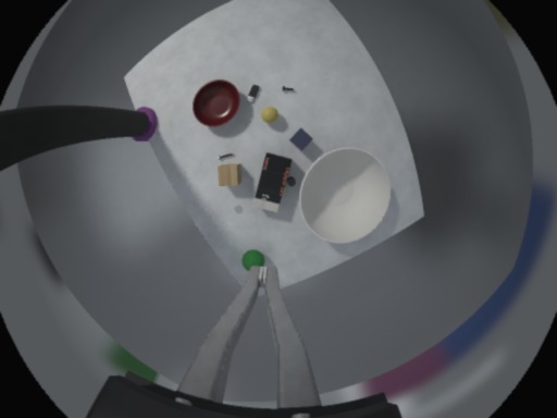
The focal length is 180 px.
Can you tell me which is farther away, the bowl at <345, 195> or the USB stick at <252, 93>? bowl
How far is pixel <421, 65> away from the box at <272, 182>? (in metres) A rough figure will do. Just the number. 1.46
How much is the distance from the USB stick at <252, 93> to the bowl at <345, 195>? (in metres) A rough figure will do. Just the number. 0.31
